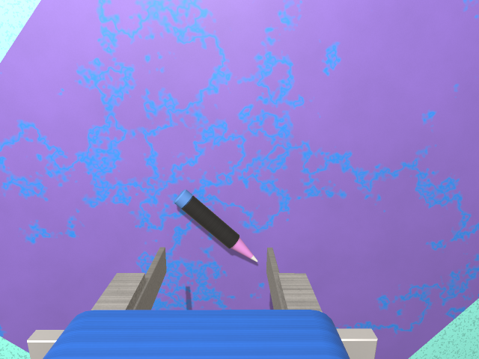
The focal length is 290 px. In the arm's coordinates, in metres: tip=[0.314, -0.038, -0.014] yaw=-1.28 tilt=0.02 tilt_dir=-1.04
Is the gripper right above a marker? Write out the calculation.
Marker: at (212, 223)
Where the gripper would land: (219, 227)
Gap right in the picture ≈ -0.005 m
Gap up in the picture ≈ 0.005 m
Picture right, in the arm's axes = (cos(yaw), sin(yaw)) = (cos(-1.28), sin(-1.28)) = (0.287, -0.958)
Picture up, in the arm's axes = (-sin(yaw), cos(yaw)) = (0.958, 0.287)
Move = gap right × picture right + gap up × picture up = -0.005 × (0.287, -0.958) + 0.005 × (0.958, 0.287) = (0.003, 0.006) m
Target = tip + move = (0.314, -0.038) + (0.003, 0.006) = (0.317, -0.032) m
Distance to move = √(0.003² + 0.006²) = 0.007 m
Lined up (within 0.02 m)? 0.007 < 0.02, so yes
